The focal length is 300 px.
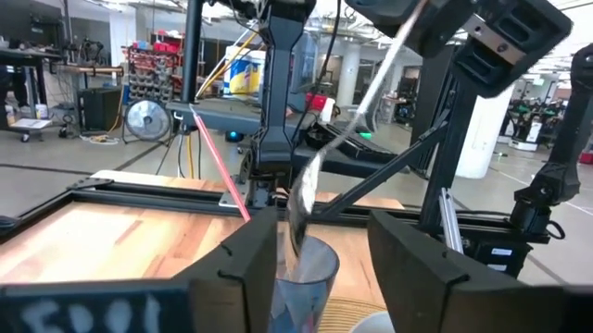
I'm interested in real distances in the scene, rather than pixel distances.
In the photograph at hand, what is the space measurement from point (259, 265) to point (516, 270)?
0.790 m

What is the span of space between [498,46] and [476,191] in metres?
3.700

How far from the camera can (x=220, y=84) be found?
122.5cm

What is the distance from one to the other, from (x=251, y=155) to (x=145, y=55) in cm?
410.3

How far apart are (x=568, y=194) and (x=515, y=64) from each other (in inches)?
22.82

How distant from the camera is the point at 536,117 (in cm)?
470.2

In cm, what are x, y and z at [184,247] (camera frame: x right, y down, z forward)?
(-18.5, 12.7, 48.4)

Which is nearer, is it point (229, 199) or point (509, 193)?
point (229, 199)

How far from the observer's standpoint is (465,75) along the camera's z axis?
22.0 cm

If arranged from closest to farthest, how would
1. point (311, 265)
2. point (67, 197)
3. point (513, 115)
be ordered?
point (311, 265)
point (67, 197)
point (513, 115)

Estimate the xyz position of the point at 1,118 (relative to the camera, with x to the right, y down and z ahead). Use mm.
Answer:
(-3297, -559, 3295)

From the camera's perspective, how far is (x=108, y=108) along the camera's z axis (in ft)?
12.223

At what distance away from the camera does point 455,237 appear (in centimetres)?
57.1

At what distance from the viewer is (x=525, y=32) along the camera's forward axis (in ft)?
0.638

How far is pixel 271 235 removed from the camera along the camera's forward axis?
3.36 inches

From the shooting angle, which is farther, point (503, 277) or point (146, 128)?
point (146, 128)

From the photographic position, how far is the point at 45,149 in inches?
123.20

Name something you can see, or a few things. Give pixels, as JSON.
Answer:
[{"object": "clear cup", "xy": [304, 277]}, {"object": "metal spoon", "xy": [301, 200]}]
